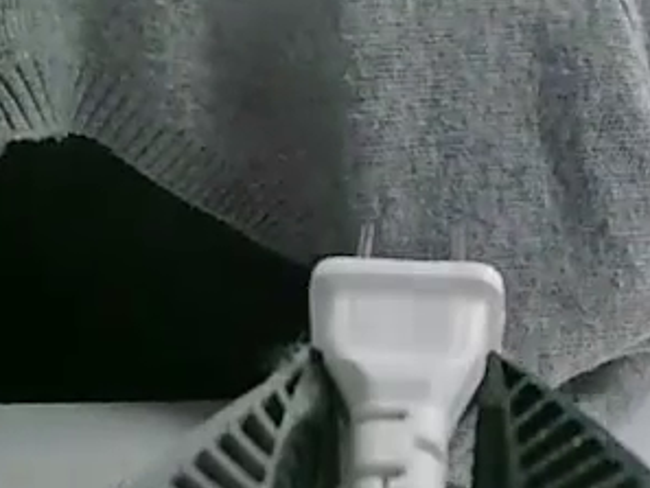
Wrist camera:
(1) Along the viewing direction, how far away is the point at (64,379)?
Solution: That's 48.5 centimeters.
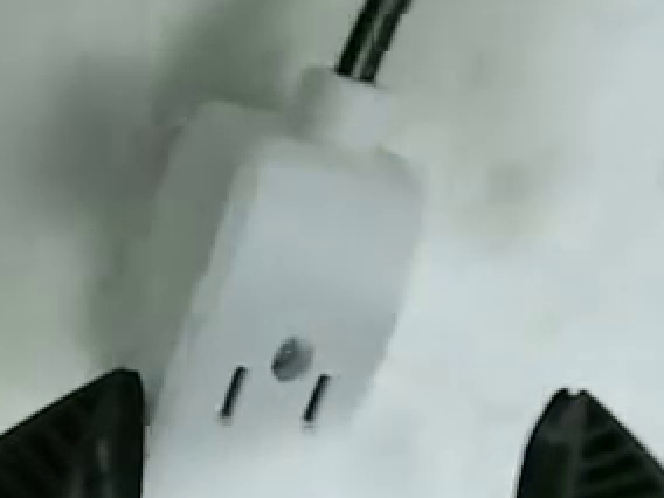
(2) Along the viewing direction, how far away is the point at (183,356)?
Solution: That's 12.4 centimeters.
